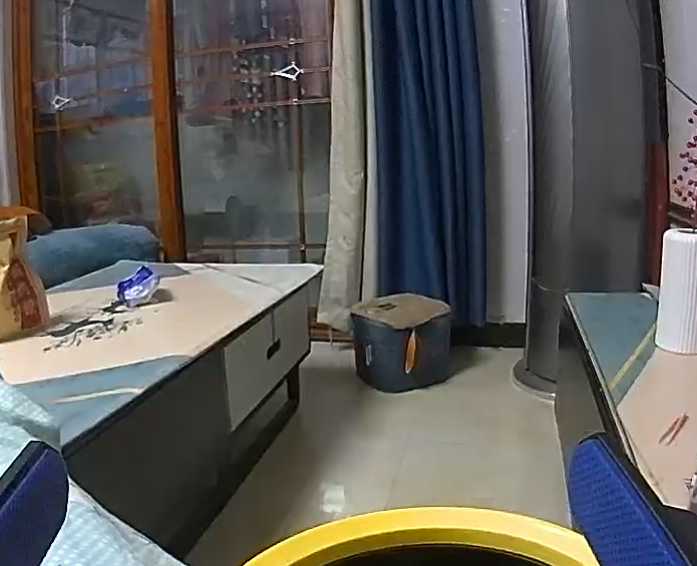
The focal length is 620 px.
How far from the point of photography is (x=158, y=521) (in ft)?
3.22

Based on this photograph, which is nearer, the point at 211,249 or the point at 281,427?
the point at 281,427

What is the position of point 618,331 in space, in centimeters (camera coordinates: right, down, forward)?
(48.1, 8.5, 102.6)

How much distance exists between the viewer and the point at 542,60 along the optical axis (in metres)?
1.67

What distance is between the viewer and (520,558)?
0.38m

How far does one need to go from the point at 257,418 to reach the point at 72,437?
2.451 ft

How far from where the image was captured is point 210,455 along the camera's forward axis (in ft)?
3.86

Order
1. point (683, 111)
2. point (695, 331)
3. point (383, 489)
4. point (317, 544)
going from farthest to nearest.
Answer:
point (683, 111) → point (383, 489) → point (695, 331) → point (317, 544)

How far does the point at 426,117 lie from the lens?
2.00 meters

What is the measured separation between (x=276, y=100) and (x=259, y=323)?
1.39 m

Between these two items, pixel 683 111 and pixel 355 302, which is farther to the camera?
pixel 355 302

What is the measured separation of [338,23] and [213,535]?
1.66 metres

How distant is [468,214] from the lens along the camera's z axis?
2.08 m

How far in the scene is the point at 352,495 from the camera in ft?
4.37

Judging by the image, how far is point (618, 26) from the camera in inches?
62.59

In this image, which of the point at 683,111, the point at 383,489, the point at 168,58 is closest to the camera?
the point at 383,489

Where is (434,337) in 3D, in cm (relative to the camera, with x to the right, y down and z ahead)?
(26.6, 16.6, 189.3)

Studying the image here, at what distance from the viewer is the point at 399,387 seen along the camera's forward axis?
74.36 inches

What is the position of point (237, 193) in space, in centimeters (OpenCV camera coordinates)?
(-47.6, -38.4, 261.1)

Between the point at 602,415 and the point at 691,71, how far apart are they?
1.14 metres

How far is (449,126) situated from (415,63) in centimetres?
24.1

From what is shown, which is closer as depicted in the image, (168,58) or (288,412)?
(288,412)

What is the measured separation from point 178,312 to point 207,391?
245 millimetres
